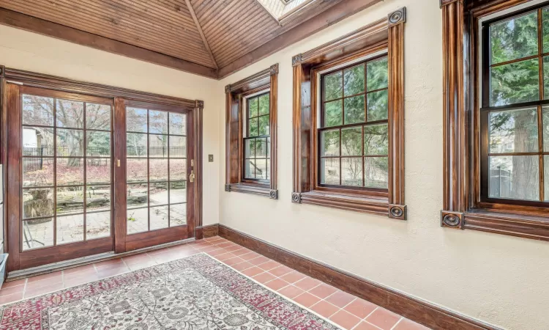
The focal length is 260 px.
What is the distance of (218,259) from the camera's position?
3279mm

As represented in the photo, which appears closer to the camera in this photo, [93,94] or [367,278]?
[367,278]

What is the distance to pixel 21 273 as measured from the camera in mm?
2809

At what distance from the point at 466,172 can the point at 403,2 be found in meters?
1.41

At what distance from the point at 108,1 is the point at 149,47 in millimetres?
684

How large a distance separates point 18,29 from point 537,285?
194 inches

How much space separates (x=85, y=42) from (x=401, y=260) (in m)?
4.08

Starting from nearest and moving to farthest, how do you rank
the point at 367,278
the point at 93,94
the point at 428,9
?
the point at 428,9, the point at 367,278, the point at 93,94

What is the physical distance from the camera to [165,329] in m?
1.93

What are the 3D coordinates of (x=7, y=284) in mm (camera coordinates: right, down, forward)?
(-2654, 1190, 2629)

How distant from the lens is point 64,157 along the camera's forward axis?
3111 millimetres

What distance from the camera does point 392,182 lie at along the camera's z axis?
217 centimetres

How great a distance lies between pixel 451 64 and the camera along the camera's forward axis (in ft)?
6.06

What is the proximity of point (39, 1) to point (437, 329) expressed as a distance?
4.71m

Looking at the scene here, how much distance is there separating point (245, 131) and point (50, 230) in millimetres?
2717

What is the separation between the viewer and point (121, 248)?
345 centimetres

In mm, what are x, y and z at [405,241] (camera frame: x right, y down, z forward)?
(1046, 609, 2104)

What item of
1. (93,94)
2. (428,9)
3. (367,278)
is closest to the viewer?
(428,9)

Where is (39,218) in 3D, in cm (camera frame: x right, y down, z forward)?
(-266, 61, 298)

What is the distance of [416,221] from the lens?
205 centimetres

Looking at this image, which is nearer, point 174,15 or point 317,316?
point 317,316

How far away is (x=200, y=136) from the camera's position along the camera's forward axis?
412cm

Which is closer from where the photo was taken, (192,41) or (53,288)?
(53,288)
